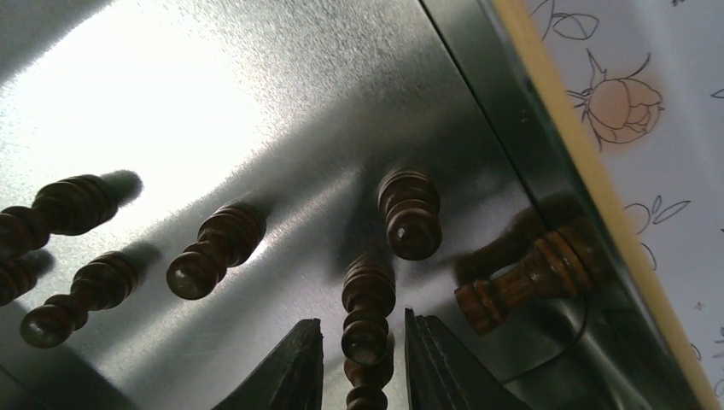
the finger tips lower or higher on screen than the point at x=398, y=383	higher
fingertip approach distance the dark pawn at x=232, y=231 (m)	0.013
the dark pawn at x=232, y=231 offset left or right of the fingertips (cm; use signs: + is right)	-3.7
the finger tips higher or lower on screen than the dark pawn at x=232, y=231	lower
